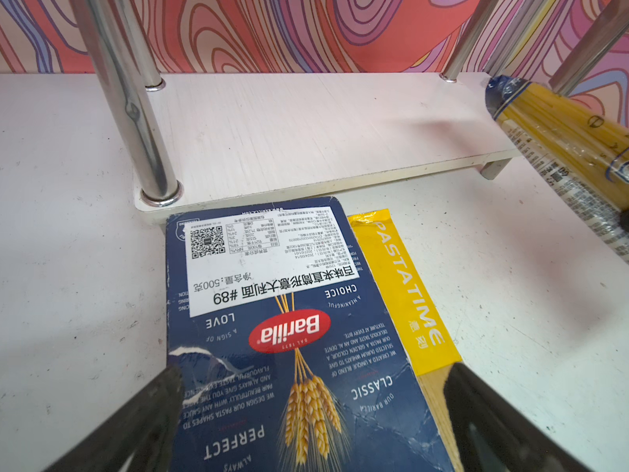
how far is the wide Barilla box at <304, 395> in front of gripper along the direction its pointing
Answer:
3 centimeters
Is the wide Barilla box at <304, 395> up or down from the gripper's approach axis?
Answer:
down
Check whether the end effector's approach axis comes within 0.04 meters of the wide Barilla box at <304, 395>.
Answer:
no
